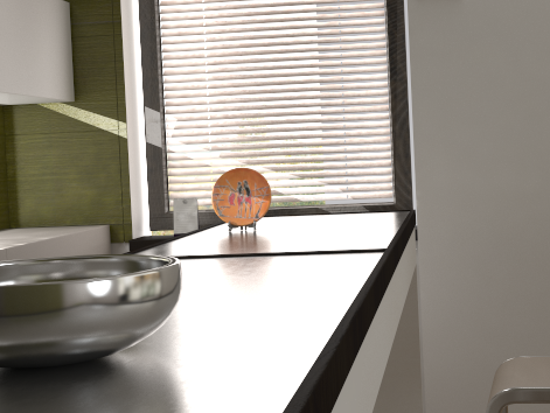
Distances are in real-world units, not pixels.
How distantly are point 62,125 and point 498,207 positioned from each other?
1.93 m

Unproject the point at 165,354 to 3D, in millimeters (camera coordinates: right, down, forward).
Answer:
(-127, 171, 1220)

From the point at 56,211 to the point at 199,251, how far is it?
88.0 inches

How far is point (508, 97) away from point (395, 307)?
204cm

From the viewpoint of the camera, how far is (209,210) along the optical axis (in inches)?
185

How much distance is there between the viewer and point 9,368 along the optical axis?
1.17 metres

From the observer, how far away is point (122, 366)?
116 centimetres

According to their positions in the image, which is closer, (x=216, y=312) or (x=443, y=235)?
(x=216, y=312)

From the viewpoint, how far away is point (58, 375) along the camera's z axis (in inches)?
44.6

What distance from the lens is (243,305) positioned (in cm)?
158

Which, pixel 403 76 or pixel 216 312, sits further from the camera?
pixel 403 76

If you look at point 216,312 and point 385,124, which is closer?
point 216,312

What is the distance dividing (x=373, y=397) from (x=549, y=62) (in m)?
2.79

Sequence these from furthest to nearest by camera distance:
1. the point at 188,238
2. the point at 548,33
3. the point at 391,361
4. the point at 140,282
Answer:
1. the point at 548,33
2. the point at 391,361
3. the point at 188,238
4. the point at 140,282

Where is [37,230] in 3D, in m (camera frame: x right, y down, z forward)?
(-1.00, 0.10, 4.44)

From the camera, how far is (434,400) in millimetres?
4292

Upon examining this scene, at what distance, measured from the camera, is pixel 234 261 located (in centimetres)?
224

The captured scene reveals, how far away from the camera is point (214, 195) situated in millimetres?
3173

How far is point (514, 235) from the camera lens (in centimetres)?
420

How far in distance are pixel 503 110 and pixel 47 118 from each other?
198 centimetres

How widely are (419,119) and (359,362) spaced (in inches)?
113

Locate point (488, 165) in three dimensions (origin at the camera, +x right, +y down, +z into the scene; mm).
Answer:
(877, -170, 4203)

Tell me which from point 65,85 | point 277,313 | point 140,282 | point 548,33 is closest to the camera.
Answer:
point 140,282
